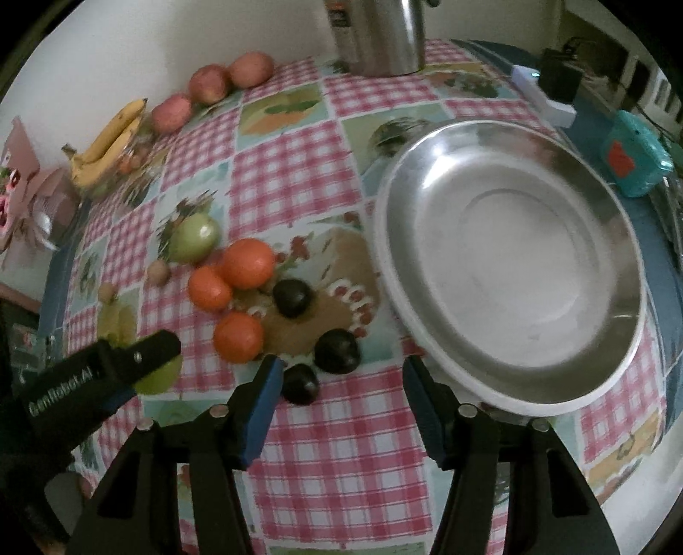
the small dark glossy fruit at [335, 351] grasp width (cm): 2.6
the steel plate camera range (cm): 16.0
closer to camera (the small dark glossy fruit at [335, 351] vs the green fruit at [195, 238]): small dark glossy fruit
